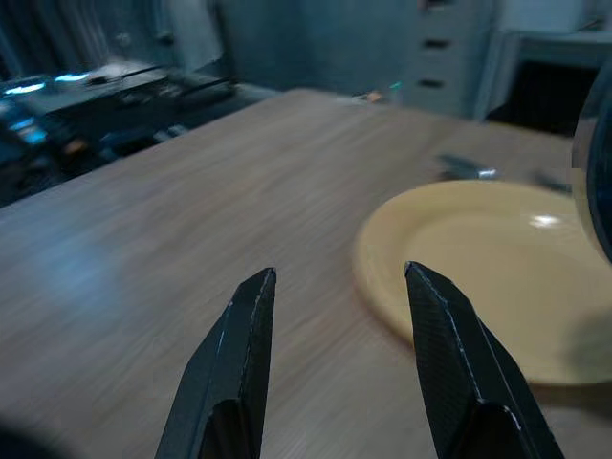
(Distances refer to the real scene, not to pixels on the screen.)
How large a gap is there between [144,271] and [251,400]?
29.9cm

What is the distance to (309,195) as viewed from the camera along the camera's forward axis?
41.8cm

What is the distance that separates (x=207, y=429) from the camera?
63 mm

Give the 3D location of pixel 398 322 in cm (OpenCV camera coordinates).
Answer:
(5.7, 6.2, 25.1)

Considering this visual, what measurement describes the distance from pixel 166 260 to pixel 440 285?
11.88 inches

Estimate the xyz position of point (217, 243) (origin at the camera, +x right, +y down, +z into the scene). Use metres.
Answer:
(-0.087, 0.015, 0.362)

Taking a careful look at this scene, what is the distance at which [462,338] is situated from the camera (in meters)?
0.075

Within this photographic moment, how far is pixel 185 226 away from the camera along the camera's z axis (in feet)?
1.272

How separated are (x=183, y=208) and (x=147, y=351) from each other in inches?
7.20

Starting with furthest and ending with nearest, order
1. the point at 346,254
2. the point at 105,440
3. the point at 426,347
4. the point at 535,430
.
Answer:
1. the point at 346,254
2. the point at 105,440
3. the point at 426,347
4. the point at 535,430

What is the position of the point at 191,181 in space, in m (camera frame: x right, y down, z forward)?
(-0.143, -0.055, 0.465)

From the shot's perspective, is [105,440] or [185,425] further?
[105,440]

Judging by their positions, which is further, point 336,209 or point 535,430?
point 336,209

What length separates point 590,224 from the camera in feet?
0.552

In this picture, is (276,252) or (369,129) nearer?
(276,252)

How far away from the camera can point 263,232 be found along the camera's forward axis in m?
0.369

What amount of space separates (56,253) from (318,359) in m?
0.284

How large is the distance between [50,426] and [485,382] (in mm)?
260

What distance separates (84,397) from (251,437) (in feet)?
0.742

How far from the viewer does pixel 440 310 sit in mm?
84

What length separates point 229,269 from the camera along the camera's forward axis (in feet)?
1.090

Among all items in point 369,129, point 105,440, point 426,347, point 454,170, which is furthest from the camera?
point 369,129

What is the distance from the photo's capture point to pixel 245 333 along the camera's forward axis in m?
0.078
